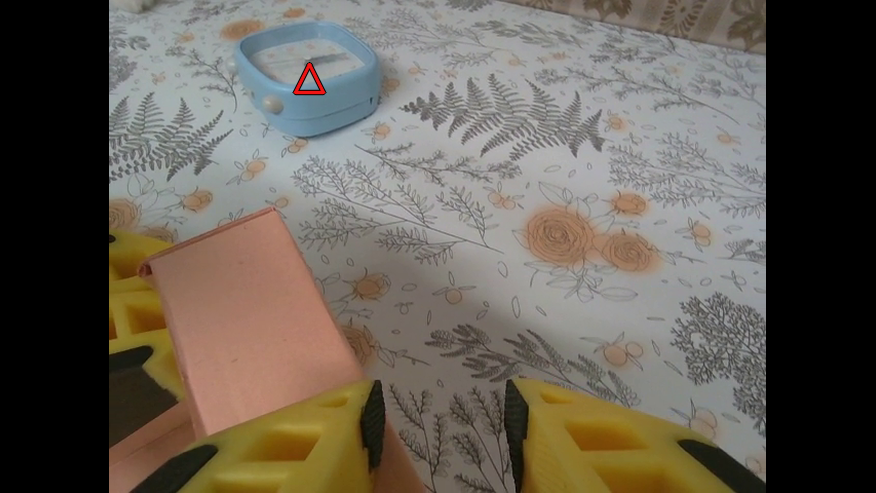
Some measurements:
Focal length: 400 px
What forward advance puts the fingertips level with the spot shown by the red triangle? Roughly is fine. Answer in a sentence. Moving straight along its axis, the tool tip reaches the level of the spot shown by the red triangle after 24 centimetres.
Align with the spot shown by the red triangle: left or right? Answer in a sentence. Compared with the jaws, the spot shown by the red triangle is off to the left.
